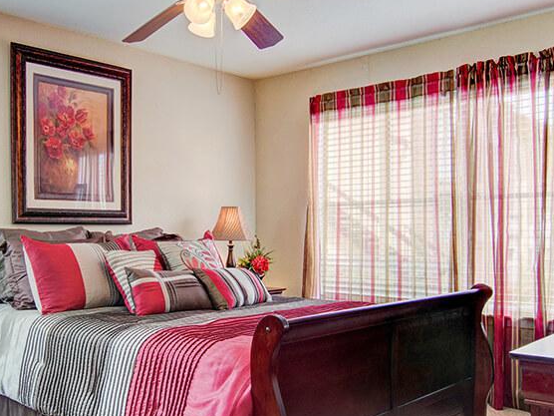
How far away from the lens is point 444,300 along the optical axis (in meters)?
2.89

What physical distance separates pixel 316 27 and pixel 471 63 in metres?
1.10

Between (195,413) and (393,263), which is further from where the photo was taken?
(393,263)

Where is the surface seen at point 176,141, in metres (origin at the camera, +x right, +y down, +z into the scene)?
(-0.80, -0.52, 4.72)

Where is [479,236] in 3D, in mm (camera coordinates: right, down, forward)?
(1316, 205, 4352)

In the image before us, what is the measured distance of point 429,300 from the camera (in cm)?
275

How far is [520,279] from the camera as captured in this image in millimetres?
4186

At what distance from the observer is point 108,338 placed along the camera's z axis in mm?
2423

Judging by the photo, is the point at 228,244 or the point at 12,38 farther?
the point at 228,244

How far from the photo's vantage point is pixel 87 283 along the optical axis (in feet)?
10.3

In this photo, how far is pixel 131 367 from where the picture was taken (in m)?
2.26

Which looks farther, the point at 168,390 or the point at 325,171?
the point at 325,171

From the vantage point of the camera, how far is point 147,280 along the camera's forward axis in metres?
3.06

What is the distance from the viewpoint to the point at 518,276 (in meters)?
4.19

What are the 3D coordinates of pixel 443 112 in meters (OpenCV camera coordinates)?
(1.11, -0.65, 4.52)

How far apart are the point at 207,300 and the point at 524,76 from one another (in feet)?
8.28

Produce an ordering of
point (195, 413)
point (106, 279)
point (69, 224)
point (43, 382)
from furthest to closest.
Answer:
point (69, 224), point (106, 279), point (43, 382), point (195, 413)

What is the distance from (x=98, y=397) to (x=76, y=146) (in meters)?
2.08

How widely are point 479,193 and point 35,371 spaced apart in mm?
3099

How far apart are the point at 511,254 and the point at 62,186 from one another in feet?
9.68

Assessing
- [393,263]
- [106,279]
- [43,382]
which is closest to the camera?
[43,382]

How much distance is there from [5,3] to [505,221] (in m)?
3.40

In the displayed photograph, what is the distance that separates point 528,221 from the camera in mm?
4185
